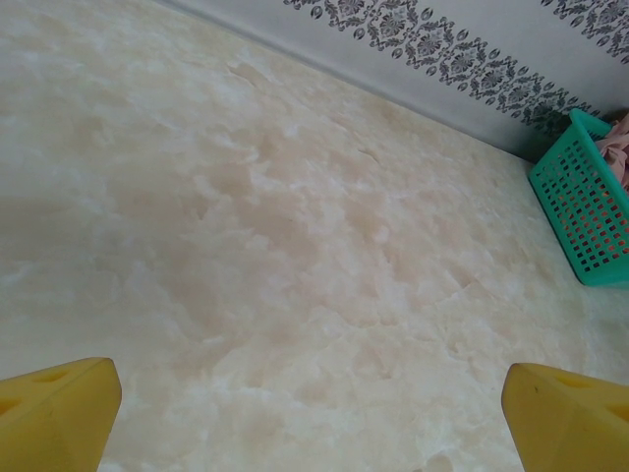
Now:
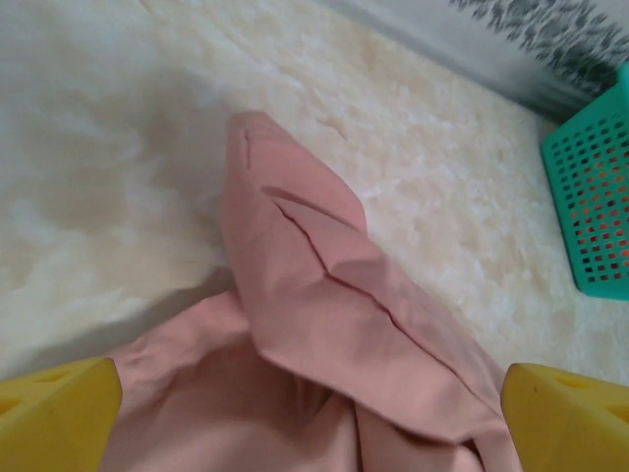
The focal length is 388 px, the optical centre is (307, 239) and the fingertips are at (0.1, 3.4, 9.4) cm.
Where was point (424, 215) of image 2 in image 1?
[440, 214]
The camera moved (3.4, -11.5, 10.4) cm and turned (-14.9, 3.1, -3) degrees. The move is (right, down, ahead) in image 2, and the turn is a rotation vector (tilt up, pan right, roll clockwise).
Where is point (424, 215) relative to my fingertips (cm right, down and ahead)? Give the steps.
In image 1: (440, 214)
Lens distortion: small
With the camera's turn undone = (440, 214) rotated by (14.9, -3.1, 3) degrees = (427, 117)
Shift in y = 117 - 215 = -98 px
Pixels from centre = 117 - 239 = -122 px
Depth = (focal length * move down - pixels from centre * move ahead) / shift = (388 * (-11.5) - (-122) * 10.4) / (-98) = (-4462 - (-1268.8)) / (-98) = -3193.2 / (-98) = 32.6 cm
Right of the camera = (x - centre x) * depth / focal length = (424 - 307) * 32.6 / 388 = 9.8 cm
Down from the camera = (y - centre y) * depth / focal length = (215 - 239) * 32.6 / 388 = -2.0 cm
From the fingertips = (right, down, depth) - fingertips = (9.8, -2.0, 32.6) - (0.1, 3.4, 9.4) = (9.7, -5.4, 23.2) cm
Would closing now pinch that exact spot? no
